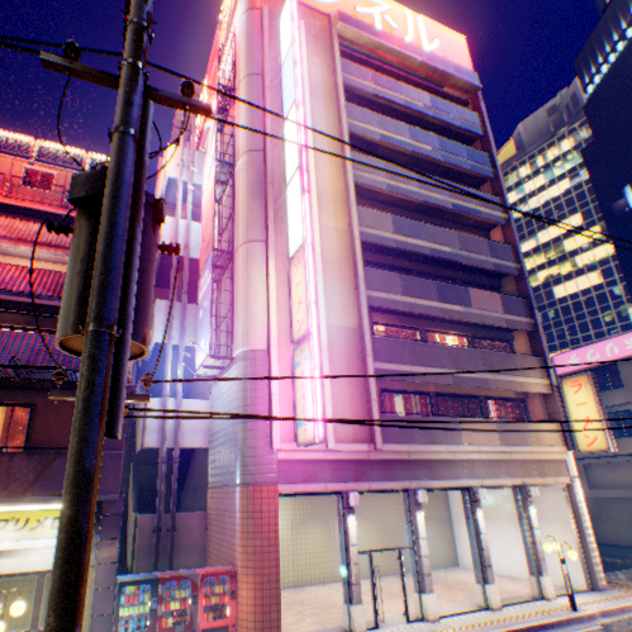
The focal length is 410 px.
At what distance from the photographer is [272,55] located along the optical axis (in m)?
20.7

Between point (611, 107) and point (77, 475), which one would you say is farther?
point (611, 107)

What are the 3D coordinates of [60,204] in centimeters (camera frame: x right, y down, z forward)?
(-1194, -514, 1832)

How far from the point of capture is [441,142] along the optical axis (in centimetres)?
2400

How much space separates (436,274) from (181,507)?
729 inches

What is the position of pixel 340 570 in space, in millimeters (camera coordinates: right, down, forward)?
(1177, 12894, 19688)

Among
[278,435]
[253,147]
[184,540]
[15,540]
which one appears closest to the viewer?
[15,540]

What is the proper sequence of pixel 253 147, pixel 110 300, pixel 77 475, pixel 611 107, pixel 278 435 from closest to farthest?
1. pixel 77 475
2. pixel 110 300
3. pixel 278 435
4. pixel 253 147
5. pixel 611 107

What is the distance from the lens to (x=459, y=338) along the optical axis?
21.2 m

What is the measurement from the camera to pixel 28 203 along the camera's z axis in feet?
58.1

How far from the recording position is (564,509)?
18.5m

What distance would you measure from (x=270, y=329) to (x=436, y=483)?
8592 millimetres

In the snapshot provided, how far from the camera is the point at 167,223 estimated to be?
20.1 metres

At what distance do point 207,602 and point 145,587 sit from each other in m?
1.88

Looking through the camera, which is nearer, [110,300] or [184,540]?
[110,300]

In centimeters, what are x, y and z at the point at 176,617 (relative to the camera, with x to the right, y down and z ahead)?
(-393, 851, 1049)

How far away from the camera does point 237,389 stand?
13999 millimetres

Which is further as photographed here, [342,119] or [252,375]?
[342,119]

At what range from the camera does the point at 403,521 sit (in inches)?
881

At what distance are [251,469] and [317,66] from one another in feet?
65.7

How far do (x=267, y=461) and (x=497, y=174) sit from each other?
2144 cm

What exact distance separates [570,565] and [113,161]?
2286 centimetres

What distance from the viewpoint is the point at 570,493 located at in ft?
60.7
